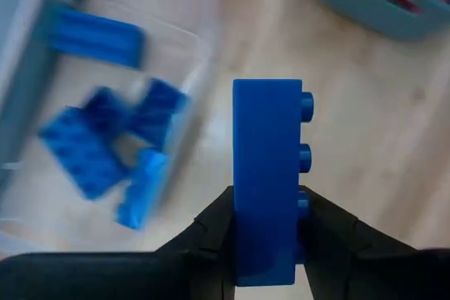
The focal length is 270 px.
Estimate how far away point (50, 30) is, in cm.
20.9
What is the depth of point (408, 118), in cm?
23.4
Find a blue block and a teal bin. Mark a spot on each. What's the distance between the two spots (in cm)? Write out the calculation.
Blue block: pixel (87, 158), depth ≈ 19.3 cm
Teal bin: pixel (403, 24), depth ≈ 19.5 cm
Difference across the image ≈ 25.0 cm
Depth difference = 19.5 − 19.3 = 0.2 cm
Straight-line distance = √(difference across the image² + depth difference²) = √(25.0² + 0.2²) = 25.0 cm
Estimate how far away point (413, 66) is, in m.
0.230
